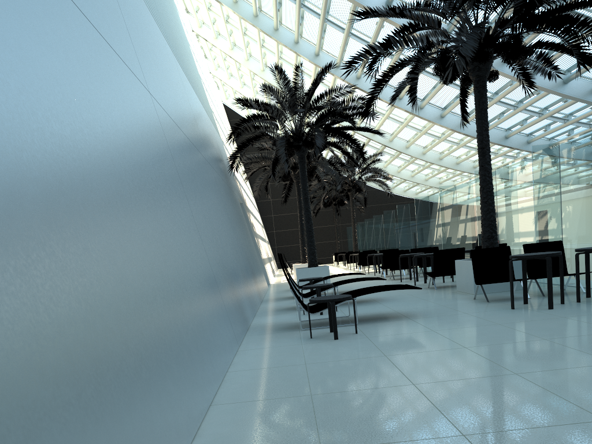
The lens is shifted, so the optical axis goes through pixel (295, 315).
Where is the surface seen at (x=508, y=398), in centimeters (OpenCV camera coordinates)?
(145, 57, 344)

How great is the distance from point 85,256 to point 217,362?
7.95 ft

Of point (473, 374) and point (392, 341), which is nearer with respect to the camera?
point (473, 374)

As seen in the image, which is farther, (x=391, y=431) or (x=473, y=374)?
(x=473, y=374)

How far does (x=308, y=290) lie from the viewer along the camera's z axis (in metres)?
14.8

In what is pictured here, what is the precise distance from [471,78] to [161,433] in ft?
31.8

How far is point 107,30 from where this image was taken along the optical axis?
15.8 ft

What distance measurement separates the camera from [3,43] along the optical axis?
236 centimetres

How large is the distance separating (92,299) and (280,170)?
18.3 meters

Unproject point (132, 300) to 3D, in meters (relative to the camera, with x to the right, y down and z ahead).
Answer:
(-0.96, -0.09, 2.97)

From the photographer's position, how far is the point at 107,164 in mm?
3363

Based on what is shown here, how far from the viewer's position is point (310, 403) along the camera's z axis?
379cm

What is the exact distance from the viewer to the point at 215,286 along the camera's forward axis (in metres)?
6.17

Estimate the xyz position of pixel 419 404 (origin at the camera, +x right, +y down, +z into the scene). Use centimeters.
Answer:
(86, 62, 350)

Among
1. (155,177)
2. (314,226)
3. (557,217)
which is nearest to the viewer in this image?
(155,177)

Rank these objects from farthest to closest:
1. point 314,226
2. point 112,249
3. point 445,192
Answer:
point 314,226 > point 445,192 > point 112,249

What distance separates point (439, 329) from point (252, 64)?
958 inches

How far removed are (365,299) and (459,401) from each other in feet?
23.9

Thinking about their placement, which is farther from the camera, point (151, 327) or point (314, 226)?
point (314, 226)

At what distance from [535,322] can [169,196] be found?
4497 millimetres

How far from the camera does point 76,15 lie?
3833mm

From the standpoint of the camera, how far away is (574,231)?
9070 millimetres

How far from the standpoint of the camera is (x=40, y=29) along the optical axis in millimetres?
2925
